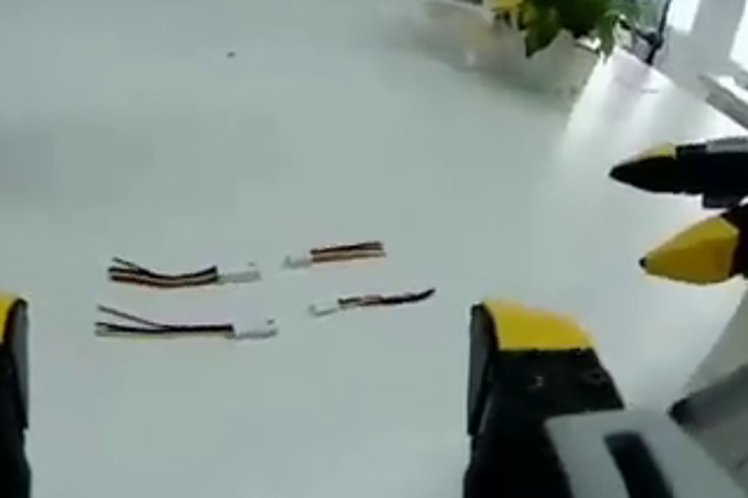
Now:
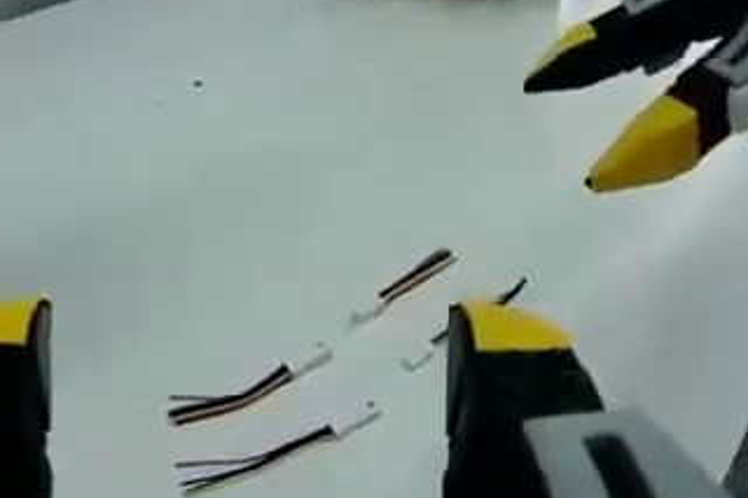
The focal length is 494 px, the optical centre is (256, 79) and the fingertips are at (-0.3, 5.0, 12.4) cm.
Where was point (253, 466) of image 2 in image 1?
[158, 331]
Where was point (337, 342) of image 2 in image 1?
[267, 271]
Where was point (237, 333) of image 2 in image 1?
[187, 234]
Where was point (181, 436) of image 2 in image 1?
[111, 288]
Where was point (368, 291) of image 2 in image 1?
[304, 246]
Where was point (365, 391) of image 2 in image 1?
[270, 312]
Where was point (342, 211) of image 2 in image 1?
[309, 185]
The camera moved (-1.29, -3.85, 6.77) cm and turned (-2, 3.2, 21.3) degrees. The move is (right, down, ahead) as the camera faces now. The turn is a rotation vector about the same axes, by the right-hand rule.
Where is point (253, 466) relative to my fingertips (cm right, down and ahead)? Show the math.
In image 1: (158, 331)
Lens distortion: too large to triangulate
Estimated depth ≈ 17.9 cm
Right of the camera ≈ -0.1 cm
Down from the camera ≈ 18.2 cm
From the fingertips = (right, down, depth) - fingertips = (-0.1, 18.2, 17.9) - (-0.3, 5.0, 12.4) = (0.2, 13.2, 5.5) cm
Between the fingers? no
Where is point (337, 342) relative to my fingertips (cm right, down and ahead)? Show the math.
In image 1: (267, 271)
Lens distortion: too large to triangulate
Estimated depth ≈ 24.3 cm
Right of the camera ≈ 4.5 cm
Down from the camera ≈ 14.5 cm
From the fingertips = (right, down, depth) - fingertips = (4.5, 14.5, 24.3) - (-0.3, 5.0, 12.4) = (4.8, 9.5, 11.9) cm
Between the fingers? no
